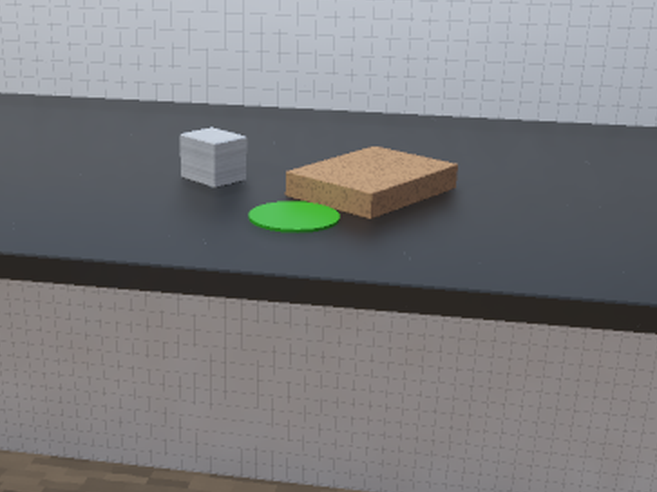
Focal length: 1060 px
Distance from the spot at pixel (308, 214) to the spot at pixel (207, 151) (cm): 17.4
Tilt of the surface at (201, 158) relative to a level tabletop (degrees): 90
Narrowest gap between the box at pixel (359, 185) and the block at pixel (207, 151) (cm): 7.8
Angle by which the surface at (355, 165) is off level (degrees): 0
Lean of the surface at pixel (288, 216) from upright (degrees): 90
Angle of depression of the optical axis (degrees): 19
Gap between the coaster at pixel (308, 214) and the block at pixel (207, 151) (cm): 9.6
